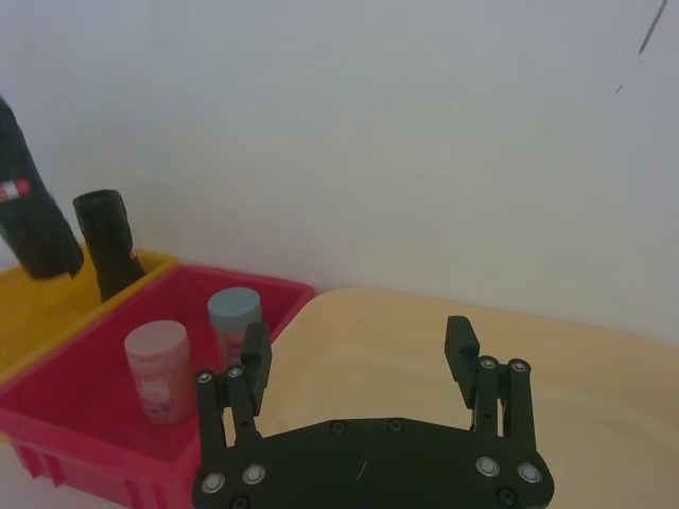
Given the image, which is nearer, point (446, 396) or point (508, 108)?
point (508, 108)

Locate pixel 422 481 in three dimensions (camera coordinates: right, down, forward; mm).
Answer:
(20, 55, 100)

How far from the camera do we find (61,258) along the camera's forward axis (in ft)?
1.22

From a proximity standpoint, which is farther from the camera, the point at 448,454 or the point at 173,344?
the point at 173,344

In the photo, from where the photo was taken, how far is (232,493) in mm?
100

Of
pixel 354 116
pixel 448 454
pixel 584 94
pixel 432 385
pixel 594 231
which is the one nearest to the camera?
pixel 448 454

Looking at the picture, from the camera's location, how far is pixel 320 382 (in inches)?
16.15

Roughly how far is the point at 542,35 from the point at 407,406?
0.32 metres

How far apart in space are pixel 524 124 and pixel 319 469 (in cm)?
30.0

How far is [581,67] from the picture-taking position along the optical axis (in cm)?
28.7

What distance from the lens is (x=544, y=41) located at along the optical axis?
29.0 cm

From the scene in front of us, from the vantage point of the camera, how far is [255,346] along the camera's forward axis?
0.522 feet

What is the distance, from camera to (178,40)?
15.80 inches

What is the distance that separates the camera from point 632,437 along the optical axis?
335mm

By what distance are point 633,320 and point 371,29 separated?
0.33 m

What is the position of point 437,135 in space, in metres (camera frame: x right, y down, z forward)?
(0.080, -0.099, 0.347)

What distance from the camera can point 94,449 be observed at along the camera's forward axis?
0.27 meters

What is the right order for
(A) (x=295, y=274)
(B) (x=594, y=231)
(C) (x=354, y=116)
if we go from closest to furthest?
(B) (x=594, y=231), (C) (x=354, y=116), (A) (x=295, y=274)

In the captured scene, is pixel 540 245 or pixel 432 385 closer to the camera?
pixel 540 245

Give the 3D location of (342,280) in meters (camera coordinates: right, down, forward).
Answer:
(0.000, 0.028, 0.449)

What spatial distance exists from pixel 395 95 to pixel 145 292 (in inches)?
12.67

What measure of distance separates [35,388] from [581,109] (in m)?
0.47

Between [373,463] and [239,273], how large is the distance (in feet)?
1.30
